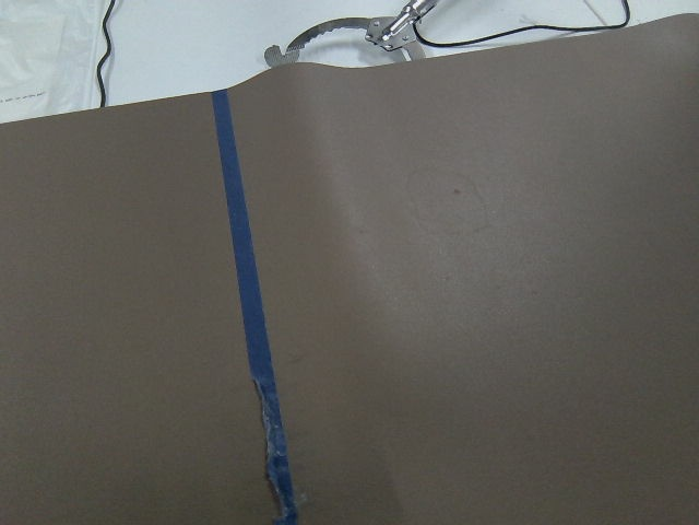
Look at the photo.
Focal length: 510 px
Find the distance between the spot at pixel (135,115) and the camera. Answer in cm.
Close to 31.9 centimetres.
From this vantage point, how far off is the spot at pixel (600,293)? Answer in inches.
Roughly 9.9 inches.
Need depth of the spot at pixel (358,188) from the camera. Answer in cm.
About 28.7 centimetres.
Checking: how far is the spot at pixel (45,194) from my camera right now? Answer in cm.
28.6 centimetres or so.
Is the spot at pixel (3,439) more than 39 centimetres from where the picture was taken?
No.
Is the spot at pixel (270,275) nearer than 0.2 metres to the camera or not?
No.
